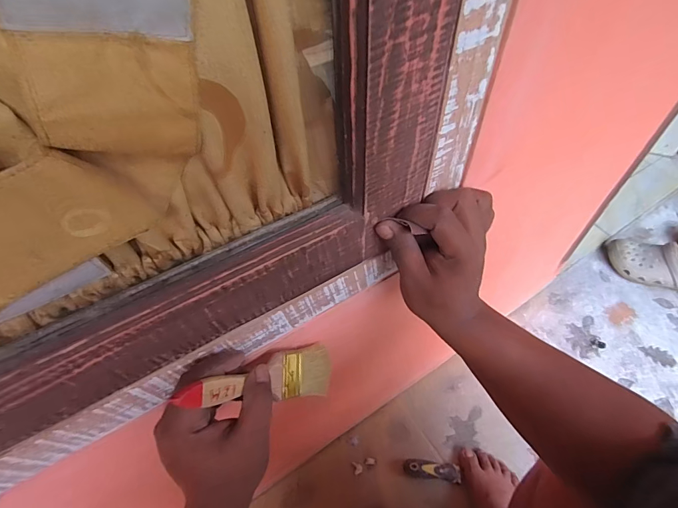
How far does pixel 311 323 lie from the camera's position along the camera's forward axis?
0.83 m

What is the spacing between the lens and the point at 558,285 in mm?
1007

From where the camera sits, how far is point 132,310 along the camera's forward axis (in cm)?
25.9

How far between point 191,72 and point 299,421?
0.77 meters

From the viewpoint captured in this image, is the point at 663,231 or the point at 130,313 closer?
the point at 130,313

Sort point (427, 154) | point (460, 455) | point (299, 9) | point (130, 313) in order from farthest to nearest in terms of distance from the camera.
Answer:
1. point (460, 455)
2. point (427, 154)
3. point (130, 313)
4. point (299, 9)

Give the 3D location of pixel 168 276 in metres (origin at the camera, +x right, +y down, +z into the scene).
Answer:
(-0.114, 0.016, 0.268)

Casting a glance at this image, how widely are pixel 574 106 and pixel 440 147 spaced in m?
0.52

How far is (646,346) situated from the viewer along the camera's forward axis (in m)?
0.89

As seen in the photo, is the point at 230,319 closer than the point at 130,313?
No

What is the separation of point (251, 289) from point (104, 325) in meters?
0.09

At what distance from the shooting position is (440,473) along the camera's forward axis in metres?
0.75

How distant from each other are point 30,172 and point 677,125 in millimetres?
1667

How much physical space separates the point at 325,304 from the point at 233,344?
0.299ft

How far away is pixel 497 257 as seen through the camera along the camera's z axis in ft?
2.89

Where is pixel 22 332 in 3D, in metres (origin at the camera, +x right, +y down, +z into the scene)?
(-0.199, 0.050, 0.256)

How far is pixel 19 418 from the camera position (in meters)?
0.26

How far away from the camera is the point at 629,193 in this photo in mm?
1152

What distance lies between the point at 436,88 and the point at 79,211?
0.717 feet

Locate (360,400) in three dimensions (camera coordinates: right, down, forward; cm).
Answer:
(5.0, 32.9, 85.7)

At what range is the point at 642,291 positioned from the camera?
969 millimetres

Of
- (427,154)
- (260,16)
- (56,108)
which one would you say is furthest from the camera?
(427,154)

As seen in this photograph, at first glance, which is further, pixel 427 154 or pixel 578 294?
pixel 578 294
